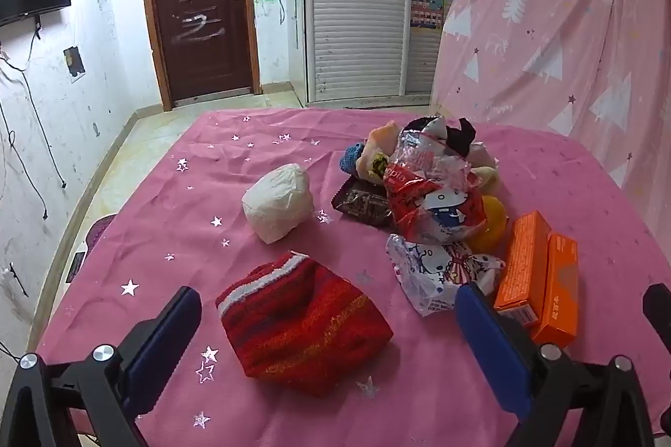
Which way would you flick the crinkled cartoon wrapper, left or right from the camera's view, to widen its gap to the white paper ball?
right

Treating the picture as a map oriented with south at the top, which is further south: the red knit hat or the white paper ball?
the white paper ball

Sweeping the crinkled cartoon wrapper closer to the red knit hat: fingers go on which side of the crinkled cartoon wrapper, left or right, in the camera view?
right

